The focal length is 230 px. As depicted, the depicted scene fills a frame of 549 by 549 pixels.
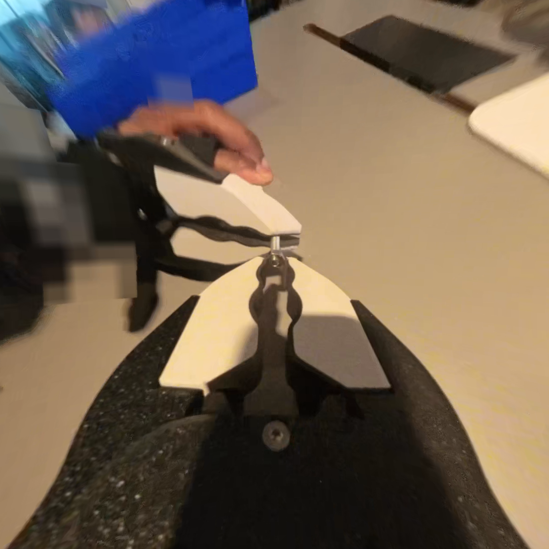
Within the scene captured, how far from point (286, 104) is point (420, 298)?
1.082 feet

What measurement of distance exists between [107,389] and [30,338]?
0.280 meters

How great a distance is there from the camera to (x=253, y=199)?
13.6 centimetres

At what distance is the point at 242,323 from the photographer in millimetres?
81

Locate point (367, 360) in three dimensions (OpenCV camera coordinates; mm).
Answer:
(28, 26, 68)

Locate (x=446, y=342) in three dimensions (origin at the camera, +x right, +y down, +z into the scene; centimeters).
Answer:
(11.1, 4.4, 14.8)

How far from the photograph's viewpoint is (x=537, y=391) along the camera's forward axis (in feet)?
0.415

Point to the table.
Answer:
(386, 208)

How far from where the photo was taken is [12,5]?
2.744 m

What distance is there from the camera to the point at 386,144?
250mm

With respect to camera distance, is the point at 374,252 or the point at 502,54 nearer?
the point at 374,252

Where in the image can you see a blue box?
(154, 68)

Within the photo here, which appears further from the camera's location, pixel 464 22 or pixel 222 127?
pixel 464 22

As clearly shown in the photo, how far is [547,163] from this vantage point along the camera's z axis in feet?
0.622

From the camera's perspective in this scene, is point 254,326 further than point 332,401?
Yes

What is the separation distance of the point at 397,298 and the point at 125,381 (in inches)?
6.65

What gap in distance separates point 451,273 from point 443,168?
0.373 ft

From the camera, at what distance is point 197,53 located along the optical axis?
313mm

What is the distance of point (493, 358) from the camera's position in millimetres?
138

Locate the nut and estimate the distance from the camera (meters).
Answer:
(276, 257), 0.132 meters
